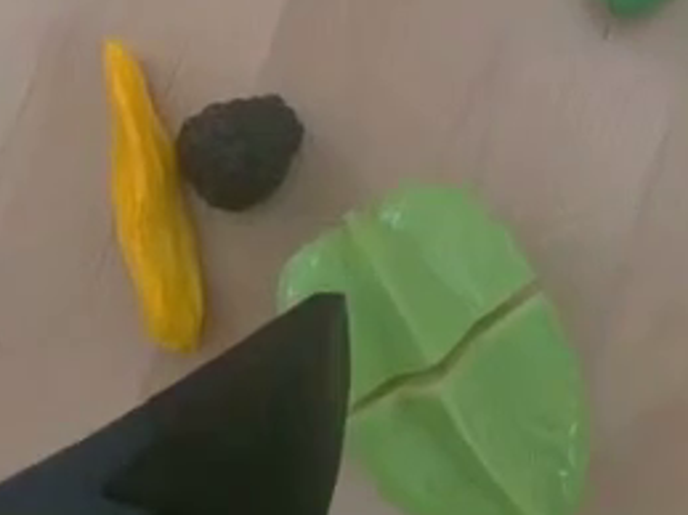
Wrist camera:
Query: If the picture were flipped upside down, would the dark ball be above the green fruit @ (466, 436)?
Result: No
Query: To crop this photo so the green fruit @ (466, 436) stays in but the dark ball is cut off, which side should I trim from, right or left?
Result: Left
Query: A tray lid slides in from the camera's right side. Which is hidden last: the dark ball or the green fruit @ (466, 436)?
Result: The dark ball
